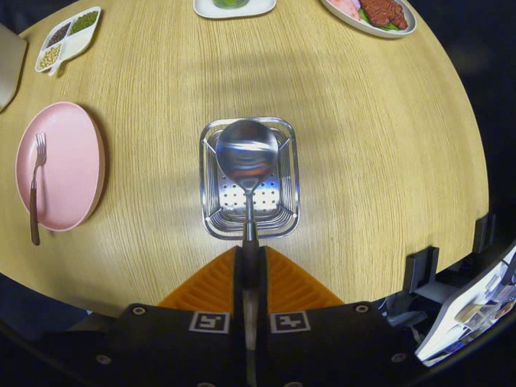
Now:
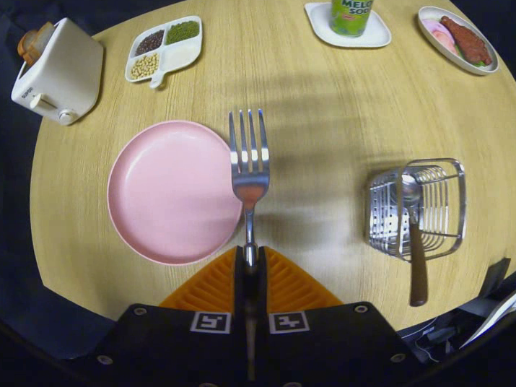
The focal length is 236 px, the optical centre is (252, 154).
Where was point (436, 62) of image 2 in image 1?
[329, 27]
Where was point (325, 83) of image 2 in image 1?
[191, 55]
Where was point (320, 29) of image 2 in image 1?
[201, 4]
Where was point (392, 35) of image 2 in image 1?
[277, 3]
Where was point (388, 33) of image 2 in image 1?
[274, 1]
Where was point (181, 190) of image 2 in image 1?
[65, 166]
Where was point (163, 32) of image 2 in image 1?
[70, 24]
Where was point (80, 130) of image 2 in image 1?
[4, 119]
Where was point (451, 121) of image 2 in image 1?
[335, 85]
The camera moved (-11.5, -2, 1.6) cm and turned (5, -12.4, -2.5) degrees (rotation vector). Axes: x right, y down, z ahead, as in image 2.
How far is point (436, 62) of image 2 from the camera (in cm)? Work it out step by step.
Same point in image 1: (329, 27)
Lens distortion: too large to triangulate
Estimated depth ≈ 28.2 cm
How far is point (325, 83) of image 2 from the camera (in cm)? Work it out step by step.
Same point in image 1: (191, 55)
Lens distortion: too large to triangulate
Estimated depth ≈ 30.9 cm
